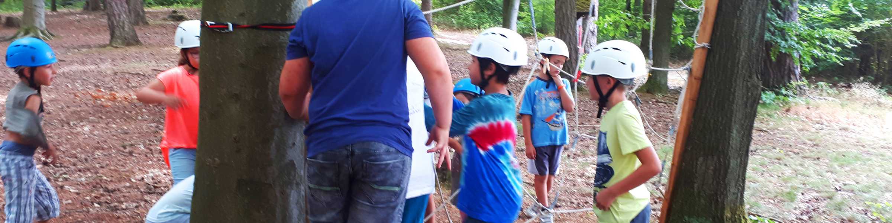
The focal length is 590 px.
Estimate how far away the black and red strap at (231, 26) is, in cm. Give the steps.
Endpoints: (200, 24), (294, 27)
Actual size ≈ 36.5 cm
Size in pixels = sqrt((294 - 200)^2 + (27 - 24)^2) = 94 px
Depth = focal length * actual size / size in pixels = 590 * 36.5 / 94 = 229.1 cm
